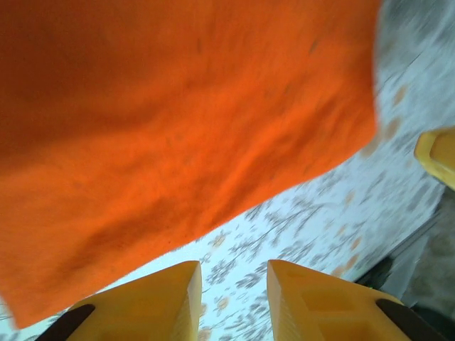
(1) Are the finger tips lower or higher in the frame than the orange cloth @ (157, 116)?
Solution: lower
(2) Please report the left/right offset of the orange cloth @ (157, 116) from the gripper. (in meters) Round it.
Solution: 0.04 to the left
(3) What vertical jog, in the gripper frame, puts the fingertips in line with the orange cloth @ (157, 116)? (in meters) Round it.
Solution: 0.04 up
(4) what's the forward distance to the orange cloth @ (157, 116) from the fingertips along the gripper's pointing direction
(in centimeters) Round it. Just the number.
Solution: 6
